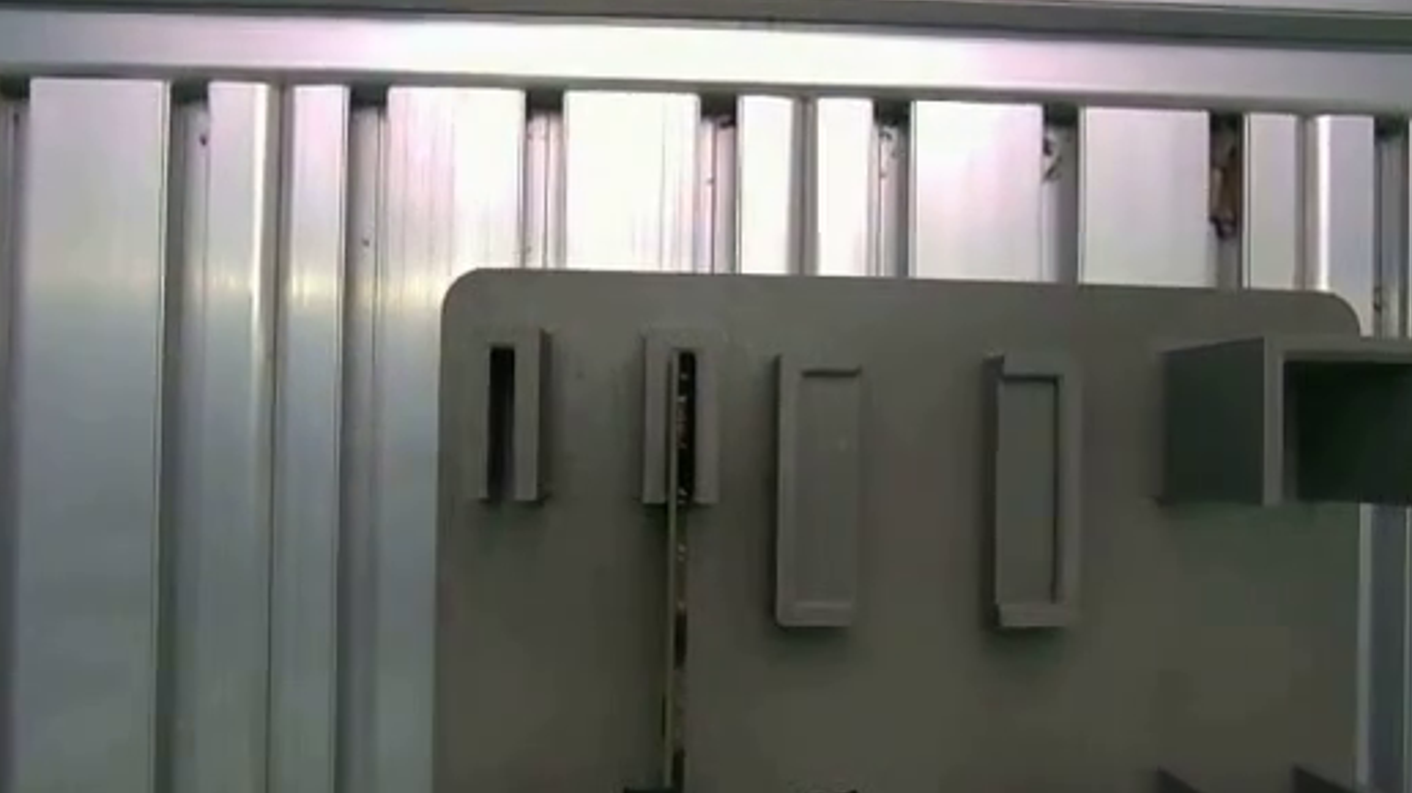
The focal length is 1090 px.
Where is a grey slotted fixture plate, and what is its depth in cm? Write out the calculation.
Pixel: (1074, 679)
Edge pixels: (439, 667), (1355, 667)
Size in the image = 1355 - 439 = 916 px
True size: about 20.6 cm
Distance = focal length * true size / size in the image = 1090 * 20.6 / 916 = 24.5 cm
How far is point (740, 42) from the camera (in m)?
0.25
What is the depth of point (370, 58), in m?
0.24
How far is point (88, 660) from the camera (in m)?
0.24
